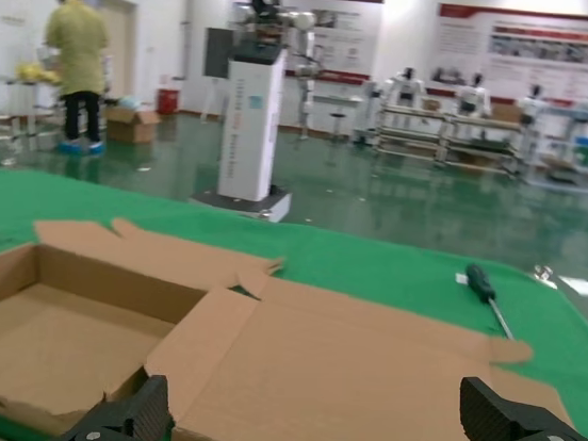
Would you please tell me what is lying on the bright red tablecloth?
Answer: The tablecloth is green, not red.
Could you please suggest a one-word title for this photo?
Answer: Workshop
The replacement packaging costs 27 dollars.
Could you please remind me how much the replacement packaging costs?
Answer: 27 dollars
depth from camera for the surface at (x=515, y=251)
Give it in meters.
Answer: 3.24
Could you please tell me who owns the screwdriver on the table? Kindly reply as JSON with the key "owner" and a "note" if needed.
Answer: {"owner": null, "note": "The photo can't show who owns it."}
